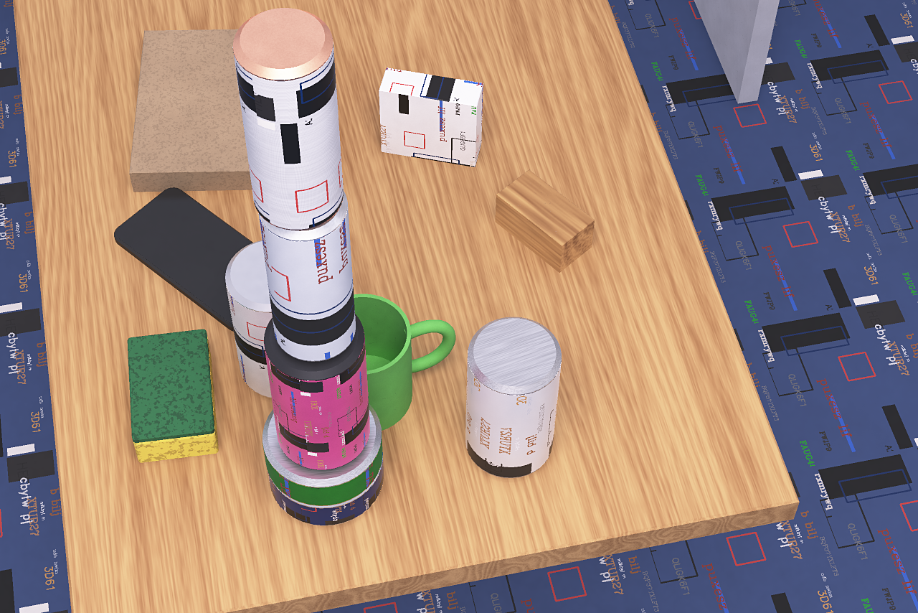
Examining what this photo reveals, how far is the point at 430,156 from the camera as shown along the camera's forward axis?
1460mm

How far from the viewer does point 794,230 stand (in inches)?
101.42

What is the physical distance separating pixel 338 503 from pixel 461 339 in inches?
7.74

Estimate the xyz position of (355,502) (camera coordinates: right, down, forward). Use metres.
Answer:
(-0.075, 0.141, 1.239)

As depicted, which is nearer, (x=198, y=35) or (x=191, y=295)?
(x=191, y=295)

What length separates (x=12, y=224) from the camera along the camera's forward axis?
256.7 centimetres

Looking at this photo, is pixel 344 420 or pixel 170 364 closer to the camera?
pixel 344 420

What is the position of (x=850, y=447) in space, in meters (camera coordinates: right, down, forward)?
(0.537, 0.193, 2.354)

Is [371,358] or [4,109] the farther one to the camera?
[4,109]

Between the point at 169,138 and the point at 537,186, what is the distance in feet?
1.025

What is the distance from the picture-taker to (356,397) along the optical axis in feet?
3.767

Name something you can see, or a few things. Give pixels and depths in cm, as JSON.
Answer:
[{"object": "sponge", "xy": [172, 395], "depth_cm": 128.1}, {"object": "can", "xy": [290, 117], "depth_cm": 92.0}]

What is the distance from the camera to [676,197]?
1.444m

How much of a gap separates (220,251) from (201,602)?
12.15 inches

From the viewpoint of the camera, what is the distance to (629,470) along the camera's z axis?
1.288 metres

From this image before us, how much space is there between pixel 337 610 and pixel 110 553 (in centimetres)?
98.8

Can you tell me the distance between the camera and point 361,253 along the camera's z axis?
1406 mm

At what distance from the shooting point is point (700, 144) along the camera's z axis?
2.674 meters
